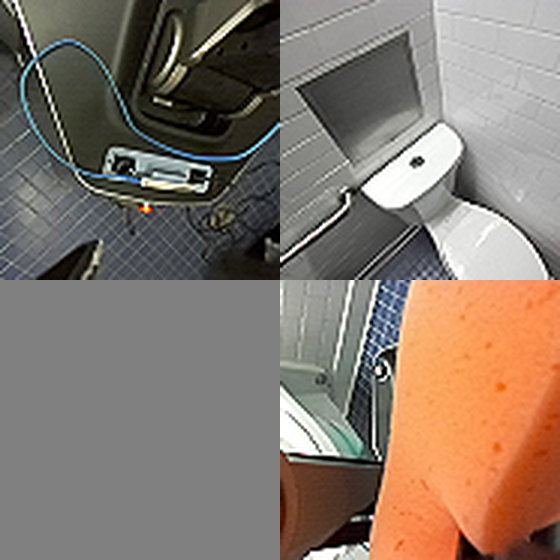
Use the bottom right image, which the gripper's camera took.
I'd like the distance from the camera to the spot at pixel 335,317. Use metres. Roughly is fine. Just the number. 1.02
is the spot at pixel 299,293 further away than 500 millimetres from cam yep
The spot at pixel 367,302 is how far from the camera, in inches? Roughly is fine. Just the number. 42
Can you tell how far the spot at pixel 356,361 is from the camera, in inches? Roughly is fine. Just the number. 47
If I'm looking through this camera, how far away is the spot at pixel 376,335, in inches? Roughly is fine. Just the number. 43
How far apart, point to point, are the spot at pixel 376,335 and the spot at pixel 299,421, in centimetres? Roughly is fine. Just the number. 53
